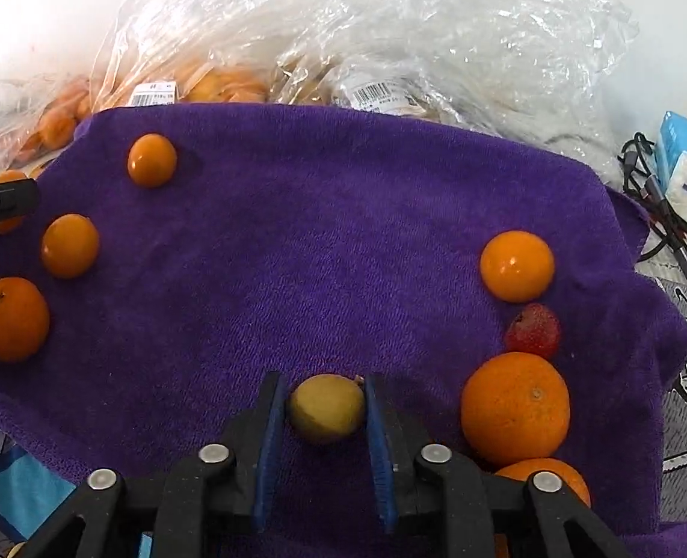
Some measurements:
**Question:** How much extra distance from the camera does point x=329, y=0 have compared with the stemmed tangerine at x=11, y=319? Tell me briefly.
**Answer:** Looks like 117 millimeters.

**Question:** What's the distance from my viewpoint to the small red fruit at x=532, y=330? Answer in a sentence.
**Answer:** That's 127 millimeters.

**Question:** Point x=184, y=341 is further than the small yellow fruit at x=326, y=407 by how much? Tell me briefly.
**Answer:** Roughly 37 millimeters farther from the camera.

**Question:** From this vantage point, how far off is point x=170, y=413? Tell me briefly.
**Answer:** Somewhere near 122 millimeters.

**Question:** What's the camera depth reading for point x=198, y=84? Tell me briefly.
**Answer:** Depth: 233 millimeters.

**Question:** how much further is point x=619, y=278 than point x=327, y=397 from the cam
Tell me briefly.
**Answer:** Around 22 millimeters, I think.

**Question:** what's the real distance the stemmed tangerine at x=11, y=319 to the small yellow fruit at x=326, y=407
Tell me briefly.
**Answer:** Around 141 millimeters, point to point.

